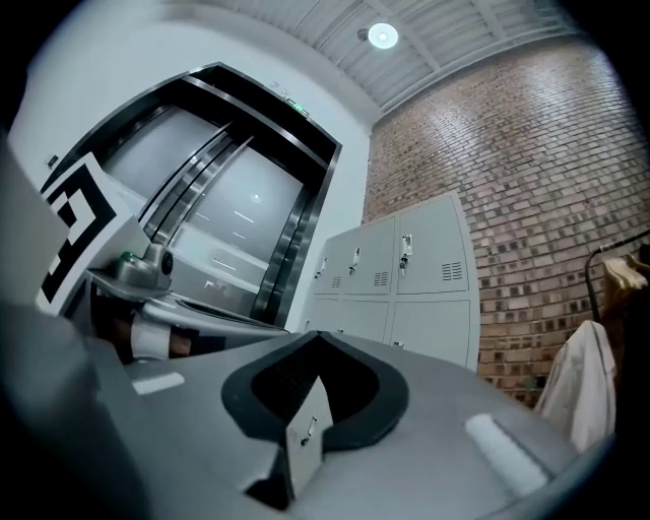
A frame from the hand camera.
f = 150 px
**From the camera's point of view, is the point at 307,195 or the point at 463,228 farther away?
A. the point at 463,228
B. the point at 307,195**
B

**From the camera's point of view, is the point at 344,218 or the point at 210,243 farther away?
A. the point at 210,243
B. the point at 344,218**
B

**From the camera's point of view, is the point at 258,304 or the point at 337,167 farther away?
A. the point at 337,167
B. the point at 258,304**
A

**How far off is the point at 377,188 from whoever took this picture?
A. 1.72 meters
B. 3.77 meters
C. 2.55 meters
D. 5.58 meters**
A

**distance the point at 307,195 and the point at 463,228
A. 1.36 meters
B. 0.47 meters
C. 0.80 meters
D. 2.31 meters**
A

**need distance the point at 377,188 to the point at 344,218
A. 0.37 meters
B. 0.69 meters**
B

